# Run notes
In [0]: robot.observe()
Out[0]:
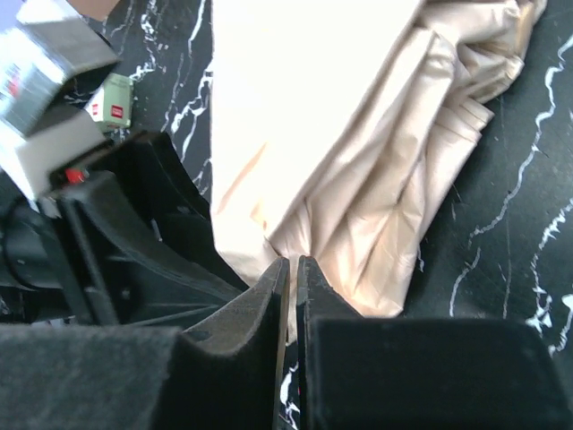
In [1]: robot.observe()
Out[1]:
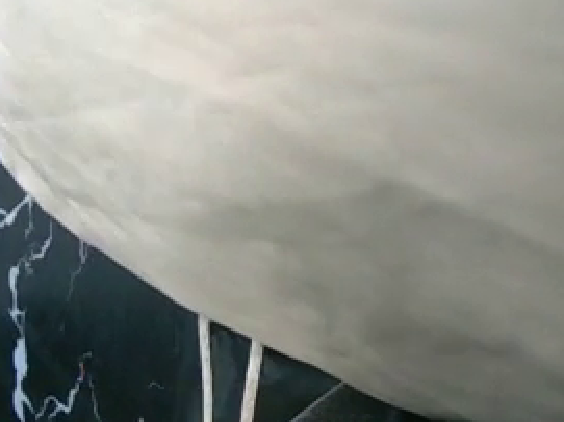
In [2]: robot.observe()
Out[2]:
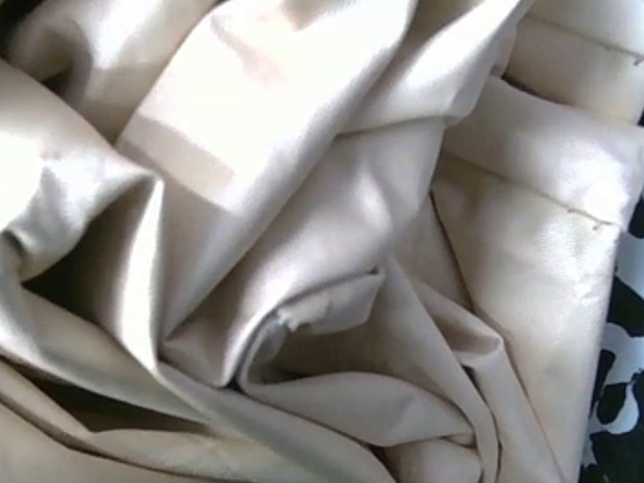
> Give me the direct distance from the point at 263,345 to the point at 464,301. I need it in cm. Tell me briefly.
That's roughly 3.2 cm.
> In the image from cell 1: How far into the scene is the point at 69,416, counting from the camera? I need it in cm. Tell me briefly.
I'd estimate 28.4 cm.
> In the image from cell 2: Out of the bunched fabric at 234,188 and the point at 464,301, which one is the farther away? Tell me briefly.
That would be the point at 464,301.
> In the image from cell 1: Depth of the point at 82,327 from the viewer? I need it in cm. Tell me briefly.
The camera is 26.9 cm from the point at 82,327.
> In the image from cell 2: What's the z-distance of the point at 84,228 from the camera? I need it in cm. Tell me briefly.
Close to 6.9 cm.
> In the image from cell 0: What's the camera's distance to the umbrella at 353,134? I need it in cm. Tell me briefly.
Its depth is about 16.1 cm.
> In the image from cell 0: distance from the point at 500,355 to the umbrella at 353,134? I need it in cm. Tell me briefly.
That's roughly 13.8 cm.
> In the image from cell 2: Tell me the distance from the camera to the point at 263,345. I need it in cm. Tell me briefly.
Roughly 7.5 cm from the viewpoint.
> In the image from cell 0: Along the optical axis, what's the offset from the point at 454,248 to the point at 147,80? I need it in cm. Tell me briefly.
Roughly 21.2 cm farther from the camera.
